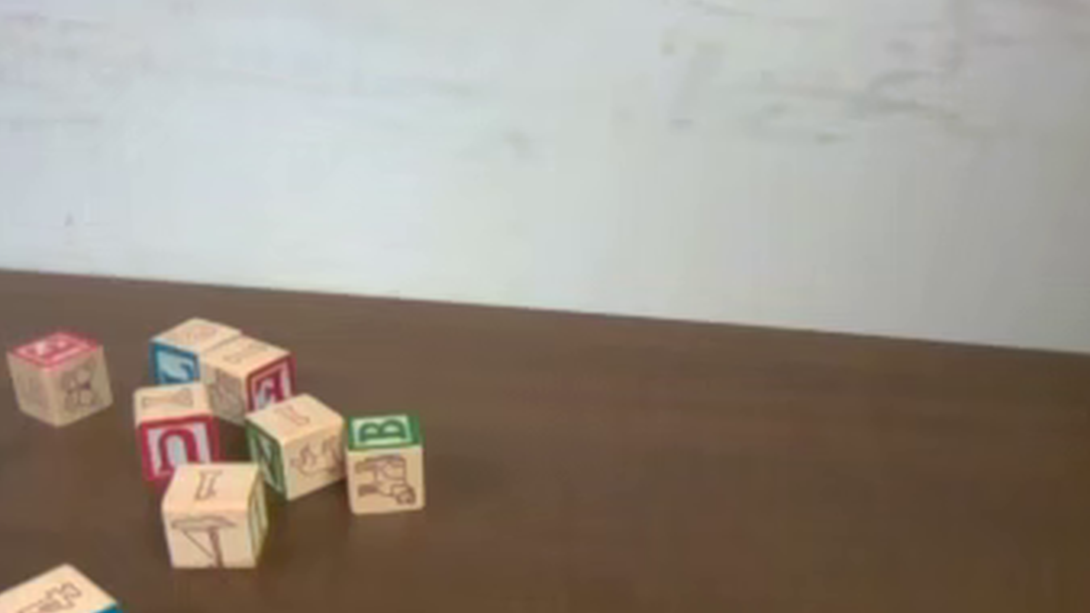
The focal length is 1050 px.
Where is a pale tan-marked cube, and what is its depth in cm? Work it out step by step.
Location: (214, 517)
Edge pixels: (162, 516), (266, 516)
Apparent size = 266 − 162 = 104 px
Physical size ≈ 3.6 cm
Distance from the camera = focal length × physical size / apparent size = 1050 × 3.6 / 104 = 36.3 cm
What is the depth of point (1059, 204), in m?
0.582
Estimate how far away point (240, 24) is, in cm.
56.0
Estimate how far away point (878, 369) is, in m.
0.589
